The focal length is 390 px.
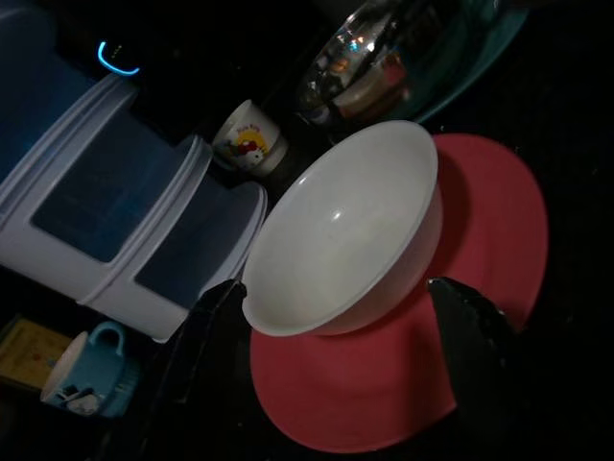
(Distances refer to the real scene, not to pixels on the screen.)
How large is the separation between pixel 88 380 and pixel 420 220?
0.34 meters

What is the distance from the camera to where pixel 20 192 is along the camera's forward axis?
295 mm

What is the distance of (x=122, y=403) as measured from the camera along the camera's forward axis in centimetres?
36.3

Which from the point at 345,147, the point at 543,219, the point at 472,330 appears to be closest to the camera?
the point at 472,330

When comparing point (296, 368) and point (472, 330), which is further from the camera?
point (296, 368)

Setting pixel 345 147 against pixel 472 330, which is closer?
pixel 472 330

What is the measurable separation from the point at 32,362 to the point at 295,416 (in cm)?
39.9

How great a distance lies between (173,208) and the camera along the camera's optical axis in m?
0.36

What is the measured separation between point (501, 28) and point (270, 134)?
0.919 ft

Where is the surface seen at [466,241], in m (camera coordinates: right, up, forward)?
(0.081, -0.005, 0.199)

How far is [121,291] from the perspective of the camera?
0.36 metres

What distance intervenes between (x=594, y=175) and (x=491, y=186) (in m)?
0.04

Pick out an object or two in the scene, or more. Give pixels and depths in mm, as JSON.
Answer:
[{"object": "bowl", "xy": [345, 230], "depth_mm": 268}]

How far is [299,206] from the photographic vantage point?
28.0cm

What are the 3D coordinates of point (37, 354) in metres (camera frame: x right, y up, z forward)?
(-0.319, -0.145, 0.453)

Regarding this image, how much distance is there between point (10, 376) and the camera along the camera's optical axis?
42.5 centimetres

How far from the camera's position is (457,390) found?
0.09 m

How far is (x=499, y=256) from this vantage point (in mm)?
178
